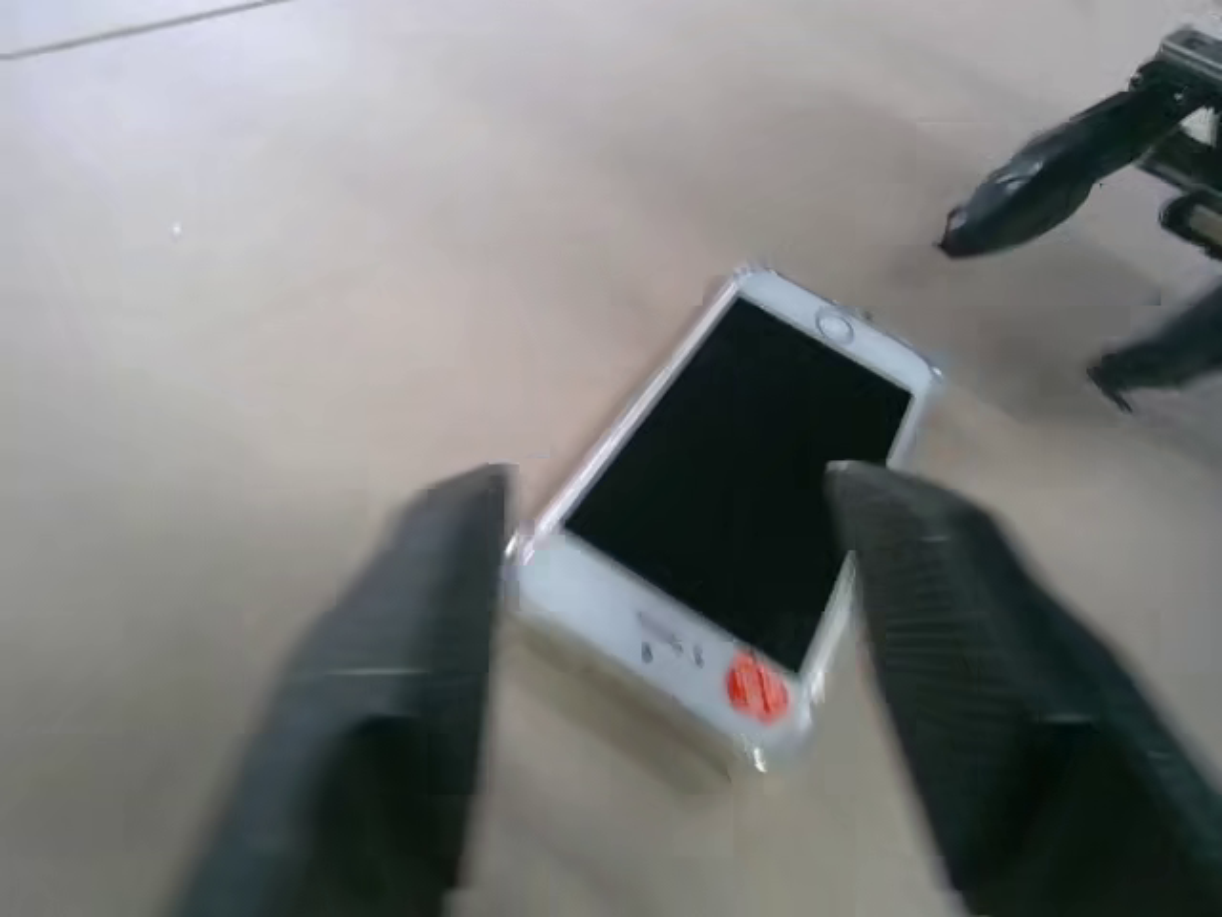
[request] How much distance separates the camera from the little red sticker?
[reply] ~123mm
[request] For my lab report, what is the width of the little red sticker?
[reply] ~10mm
